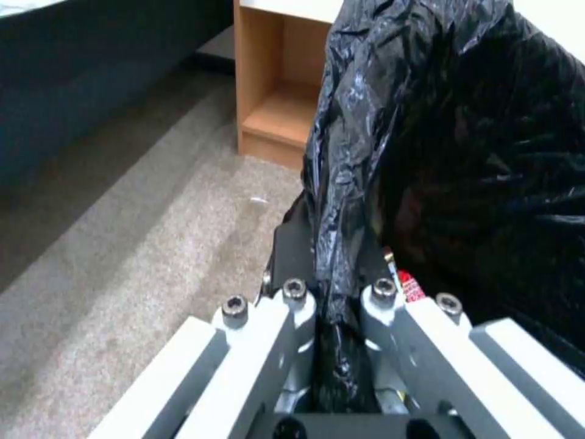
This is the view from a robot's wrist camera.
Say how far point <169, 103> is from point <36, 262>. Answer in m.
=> I get 0.535 metres.
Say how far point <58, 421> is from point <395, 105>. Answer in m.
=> I get 0.496 metres.
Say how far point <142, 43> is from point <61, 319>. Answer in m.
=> I get 0.377 metres.
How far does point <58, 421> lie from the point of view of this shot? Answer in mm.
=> Roughly 389 millimetres from the viewpoint.
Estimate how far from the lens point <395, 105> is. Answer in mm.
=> Maybe 127 millimetres.
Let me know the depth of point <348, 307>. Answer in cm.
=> Point <348, 307> sits about 9.7 centimetres away.
